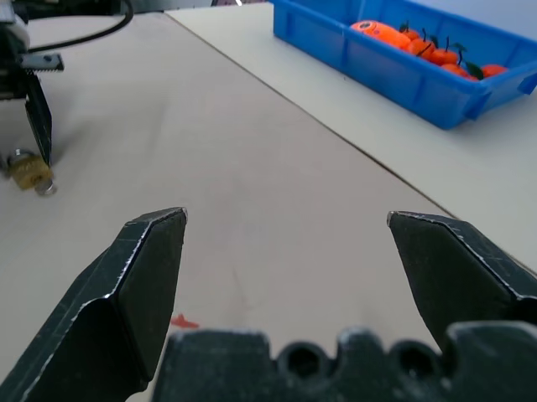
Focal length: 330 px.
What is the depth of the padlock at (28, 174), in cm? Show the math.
Physical size ≈ 2.3 cm
Opposite edges: (17, 184), (43, 162)
Size in the image = sqrt((43 - 17)^2 + (184 - 162)^2) = 34 px
Depth = focal length * physical size / size in the image = 330 * 2.3 / 34 = 22.3 cm
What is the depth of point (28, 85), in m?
0.250
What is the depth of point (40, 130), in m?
0.252
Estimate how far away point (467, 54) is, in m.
0.514
